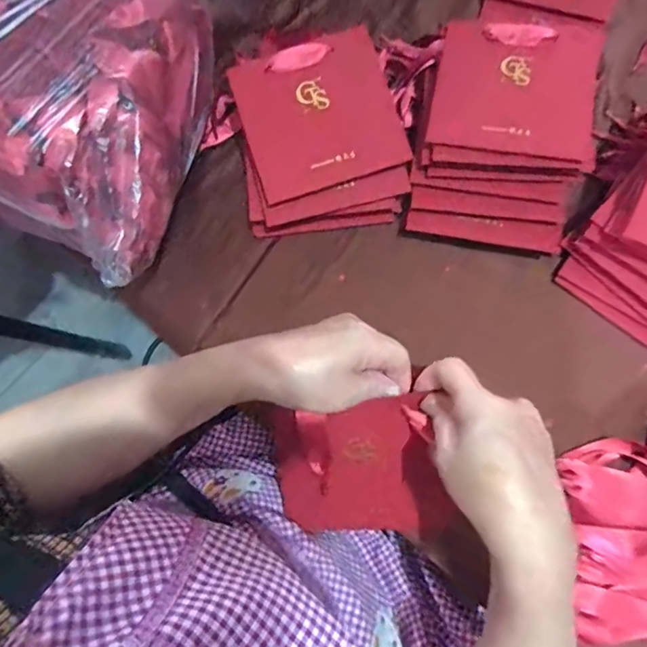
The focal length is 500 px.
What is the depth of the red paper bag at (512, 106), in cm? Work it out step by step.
Endpoints: (432, 96), (594, 96)
True size ~ 15.2 cm
Apparent size = 594 - 432 = 162 px
Distance = focal length * true size / apparent size = 500 * 15.2 / 162 = 46.9 cm
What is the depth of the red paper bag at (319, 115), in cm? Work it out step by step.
Endpoints: (245, 137), (389, 91)
True size ~ 14.2 cm
Apparent size = sqrt((389 - 245)**2 + (137 - 91)**2) = 151 px
Distance = focal length * true size / apparent size = 500 * 14.2 / 151 = 47.0 cm
